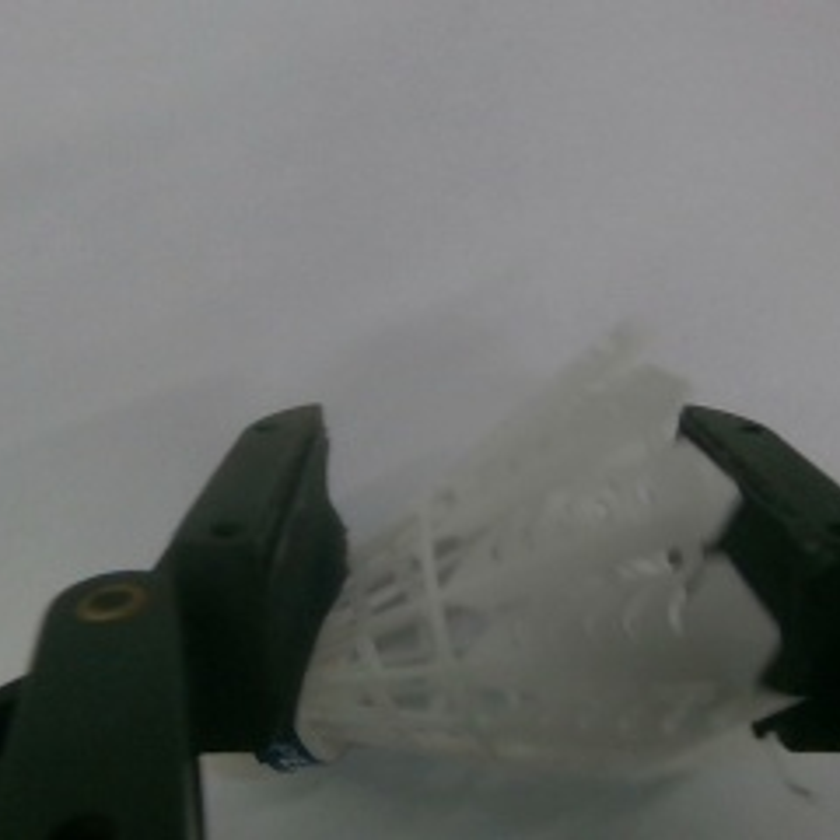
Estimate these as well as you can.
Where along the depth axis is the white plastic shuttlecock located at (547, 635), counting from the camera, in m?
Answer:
The depth is 0.084 m.
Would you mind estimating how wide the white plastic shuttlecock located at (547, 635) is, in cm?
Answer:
Close to 5.5 cm.
